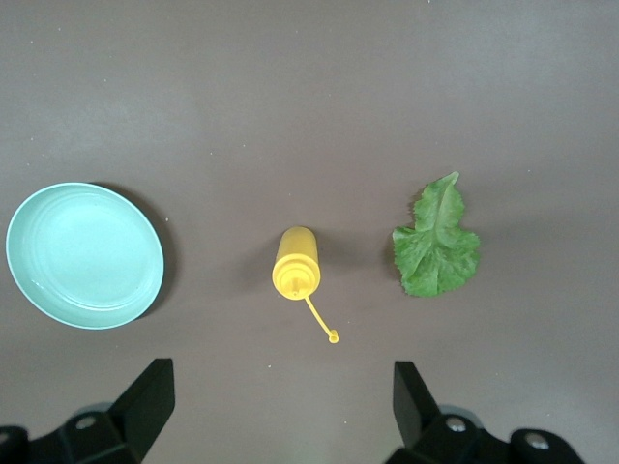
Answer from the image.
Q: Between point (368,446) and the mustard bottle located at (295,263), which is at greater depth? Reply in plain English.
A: In terms of distance to the camera, between point (368,446) and the mustard bottle located at (295,263) the larger belongs to point (368,446).
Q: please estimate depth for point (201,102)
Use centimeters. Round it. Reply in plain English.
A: From where the picture was taken, point (201,102) is about 46 cm away.
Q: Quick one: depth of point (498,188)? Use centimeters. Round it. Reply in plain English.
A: The z-distance from the camera to point (498,188) is 49 cm.
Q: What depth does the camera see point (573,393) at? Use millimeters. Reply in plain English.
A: The depth of point (573,393) is 568 mm.
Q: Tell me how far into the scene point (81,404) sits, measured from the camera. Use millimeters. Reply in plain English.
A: The depth of point (81,404) is 560 mm.
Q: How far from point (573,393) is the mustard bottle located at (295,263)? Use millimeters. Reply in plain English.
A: distance from the mustard bottle located at (295,263) to point (573,393) is roughly 515 mm
